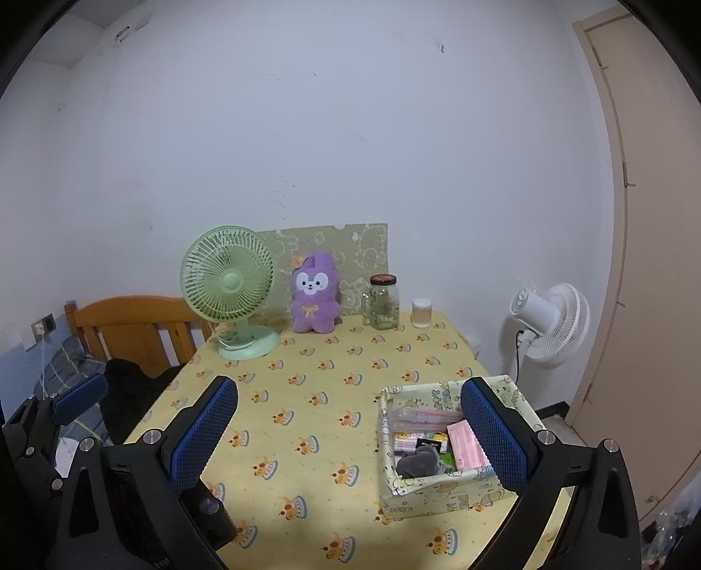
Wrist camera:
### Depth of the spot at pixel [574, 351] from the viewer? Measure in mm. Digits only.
575

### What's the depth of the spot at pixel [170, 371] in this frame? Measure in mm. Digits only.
878

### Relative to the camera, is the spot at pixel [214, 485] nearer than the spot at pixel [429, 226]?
Yep.

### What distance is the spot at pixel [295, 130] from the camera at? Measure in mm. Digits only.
658

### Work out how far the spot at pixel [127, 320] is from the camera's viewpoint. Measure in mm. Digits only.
802

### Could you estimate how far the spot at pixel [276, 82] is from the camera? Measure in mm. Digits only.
596

